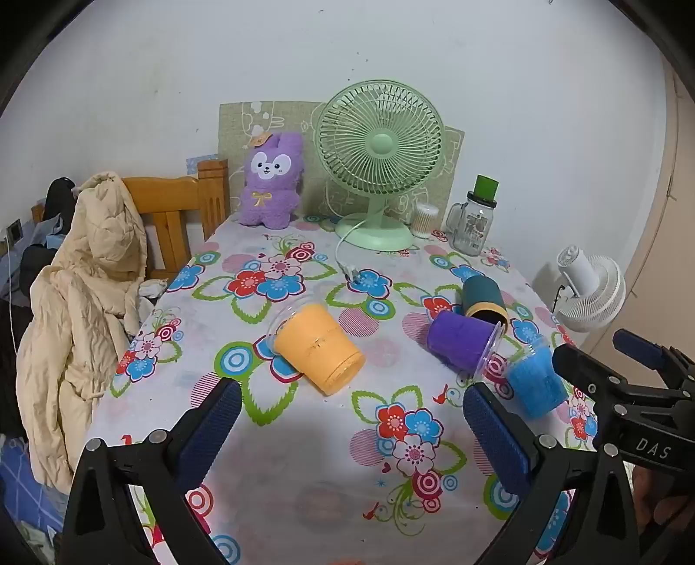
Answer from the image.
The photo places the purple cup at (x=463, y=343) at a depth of 27.0cm.
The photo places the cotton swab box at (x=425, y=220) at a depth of 59.1cm.
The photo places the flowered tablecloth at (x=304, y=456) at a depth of 20.3cm.
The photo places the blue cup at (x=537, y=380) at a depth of 23.5cm.
